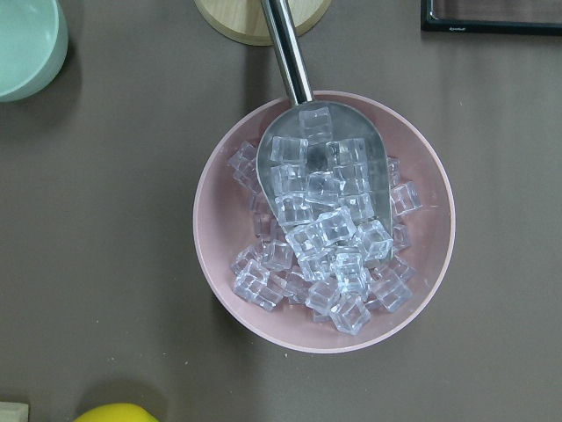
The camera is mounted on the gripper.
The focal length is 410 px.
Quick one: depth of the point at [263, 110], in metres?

The camera is 0.312 metres from the point at [263, 110].

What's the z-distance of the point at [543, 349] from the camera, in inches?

Maybe 15.5 inches.

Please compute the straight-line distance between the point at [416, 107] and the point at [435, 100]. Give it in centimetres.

Roughly 2.1 centimetres in a straight line.

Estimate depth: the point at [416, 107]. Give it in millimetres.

The depth is 407 millimetres.

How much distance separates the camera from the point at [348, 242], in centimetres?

The depth is 31.5 centimetres.

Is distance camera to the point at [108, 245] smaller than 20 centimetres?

No

